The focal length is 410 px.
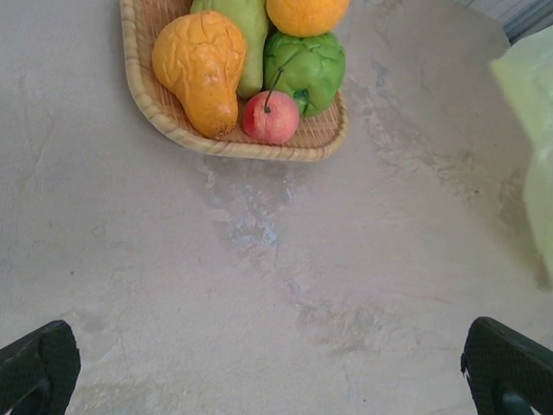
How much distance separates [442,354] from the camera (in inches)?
14.40

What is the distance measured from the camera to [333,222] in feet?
1.17

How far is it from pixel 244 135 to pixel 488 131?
1.326ft

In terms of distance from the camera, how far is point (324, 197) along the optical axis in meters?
0.36

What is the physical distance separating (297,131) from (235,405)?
0.22 m

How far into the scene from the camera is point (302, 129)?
0.36 metres

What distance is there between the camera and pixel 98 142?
0.28 meters

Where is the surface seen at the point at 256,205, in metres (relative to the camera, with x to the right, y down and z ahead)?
(-0.016, -0.001, 0.322)

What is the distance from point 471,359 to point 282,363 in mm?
209

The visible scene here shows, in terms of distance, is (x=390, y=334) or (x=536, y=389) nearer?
(x=536, y=389)

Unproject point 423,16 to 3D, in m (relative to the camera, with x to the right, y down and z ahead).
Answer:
(0.215, -0.280, 0.594)

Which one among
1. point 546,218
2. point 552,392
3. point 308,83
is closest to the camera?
point 552,392

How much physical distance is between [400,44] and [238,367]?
45.2 centimetres

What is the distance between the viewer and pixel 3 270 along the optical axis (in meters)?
0.22

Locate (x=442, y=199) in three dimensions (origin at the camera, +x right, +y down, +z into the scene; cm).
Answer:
(18.2, -0.9, 45.1)

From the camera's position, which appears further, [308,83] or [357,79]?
[357,79]

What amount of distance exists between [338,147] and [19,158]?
0.27 meters

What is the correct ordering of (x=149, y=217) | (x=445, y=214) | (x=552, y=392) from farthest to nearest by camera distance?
(x=445, y=214), (x=149, y=217), (x=552, y=392)

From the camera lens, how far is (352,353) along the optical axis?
31.7 centimetres

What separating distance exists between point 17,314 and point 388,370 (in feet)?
0.87

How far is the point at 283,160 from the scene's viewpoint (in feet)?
1.16

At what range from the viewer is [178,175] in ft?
0.97

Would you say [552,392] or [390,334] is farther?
[390,334]
